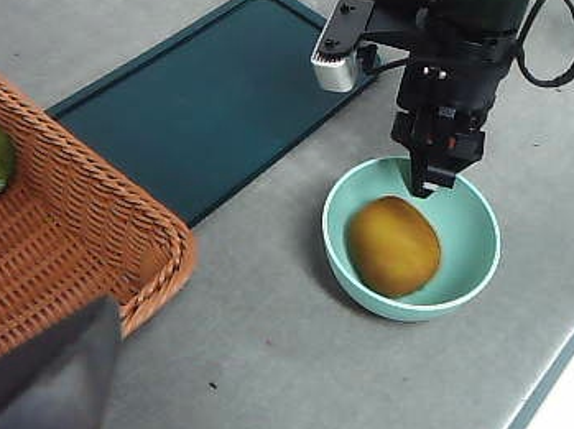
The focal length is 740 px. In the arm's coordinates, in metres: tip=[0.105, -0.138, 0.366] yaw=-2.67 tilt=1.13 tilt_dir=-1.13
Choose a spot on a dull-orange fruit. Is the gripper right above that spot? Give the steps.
Dull-orange fruit: at (395, 244)
Where the gripper would land: below the image
Offset right in the image: about 0.036 m
Offset up in the image: about 0.231 m
Image right, in the arm's axes = (cos(yaw), sin(yaw)) = (cos(-2.67), sin(-2.67)) = (-0.891, -0.454)
Image up, in the arm's axes = (-sin(yaw), cos(yaw)) = (0.454, -0.891)
Move = offset right * image right + offset up * image up = 0.036 * (-0.891, -0.454) + 0.231 * (0.454, -0.891) = (0.073, -0.222) m
New position = tip + move = (0.105, -0.138) + (0.073, -0.222) = (0.178, -0.360) m
Length of the move = sqrt(0.073^2 + (-0.222)^2) = 0.234 m
Lined up (within 0.02 m)? 0.234 >= 0.02, so no
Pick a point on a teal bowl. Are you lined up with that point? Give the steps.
Teal bowl: at (469, 267)
Where the gripper would land: below the image
Offset right in the image: about 0.087 m
Offset up in the image: about 0.224 m
Image right, in the arm's axes = (cos(yaw), sin(yaw)) = (cos(-2.67), sin(-2.67)) = (-0.891, -0.454)
Image up, in the arm's axes = (-sin(yaw), cos(yaw)) = (0.454, -0.891)
Move = offset right * image right + offset up * image up = 0.087 * (-0.891, -0.454) + 0.224 * (0.454, -0.891) = (0.024, -0.239) m
New position = tip + move = (0.105, -0.138) + (0.024, -0.239) = (0.129, -0.377) m
Length of the move = sqrt(0.024^2 + (-0.239)^2) = 0.240 m
Lined up (within 0.02 m)? 0.240 >= 0.02, so no
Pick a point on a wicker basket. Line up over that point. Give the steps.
Wicker basket: at (23, 263)
Where the gripper would land: below the image
Offset right in the image: about -0.214 m
Offset up in the image: about 0.226 m
Image right, in the arm's axes = (cos(yaw), sin(yaw)) = (cos(-2.67), sin(-2.67)) = (-0.891, -0.454)
Image up, in the arm's axes = (-sin(yaw), cos(yaw)) = (0.454, -0.891)
Move = offset right * image right + offset up * image up = -0.214 * (-0.891, -0.454) + 0.226 * (0.454, -0.891) = (0.293, -0.104) m
New position = tip + move = (0.105, -0.138) + (0.293, -0.104) = (0.398, -0.242) m
Length of the move = sqrt(0.293^2 + (-0.104)^2) = 0.311 m
Already lined up (within 0.02 m)? 0.311 >= 0.02, so no
